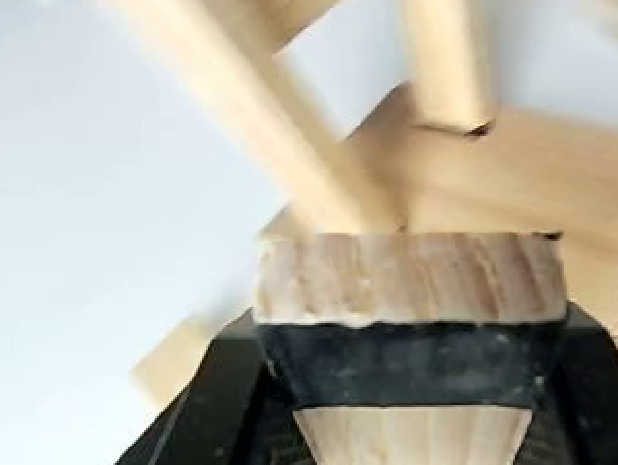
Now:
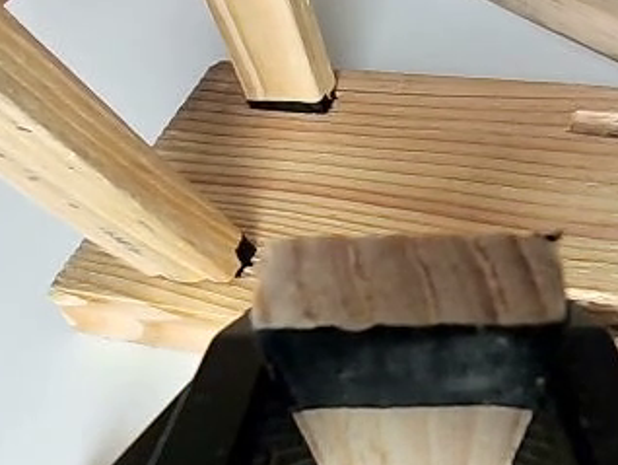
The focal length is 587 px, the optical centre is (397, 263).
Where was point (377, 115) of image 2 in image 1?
[526, 148]
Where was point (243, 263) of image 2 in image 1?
hidden
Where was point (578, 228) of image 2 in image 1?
out of view
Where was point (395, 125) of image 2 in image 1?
[539, 158]
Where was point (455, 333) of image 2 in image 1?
on the gripper
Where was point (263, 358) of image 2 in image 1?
on the gripper
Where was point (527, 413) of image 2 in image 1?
on the gripper
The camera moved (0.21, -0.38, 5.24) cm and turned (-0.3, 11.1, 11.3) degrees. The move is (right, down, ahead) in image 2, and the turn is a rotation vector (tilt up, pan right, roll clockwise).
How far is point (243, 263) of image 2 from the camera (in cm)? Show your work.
Match in image 1: hidden, so can't triangulate
Depth ≈ 19.3 cm
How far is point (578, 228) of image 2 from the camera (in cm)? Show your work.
Match in image 1: out of view, so can't triangulate
Depth ≈ 18.6 cm
